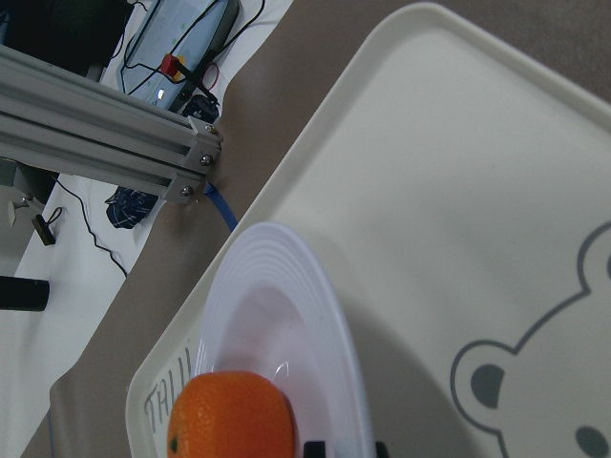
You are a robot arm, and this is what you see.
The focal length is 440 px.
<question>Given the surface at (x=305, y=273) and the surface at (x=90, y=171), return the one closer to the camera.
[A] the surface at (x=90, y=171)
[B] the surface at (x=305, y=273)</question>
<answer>B</answer>
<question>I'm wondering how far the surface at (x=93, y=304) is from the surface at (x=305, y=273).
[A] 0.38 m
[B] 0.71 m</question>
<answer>B</answer>
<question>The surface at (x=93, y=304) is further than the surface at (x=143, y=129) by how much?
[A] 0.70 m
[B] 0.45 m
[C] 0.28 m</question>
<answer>B</answer>
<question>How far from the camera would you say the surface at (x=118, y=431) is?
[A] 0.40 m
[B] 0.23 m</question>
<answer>A</answer>
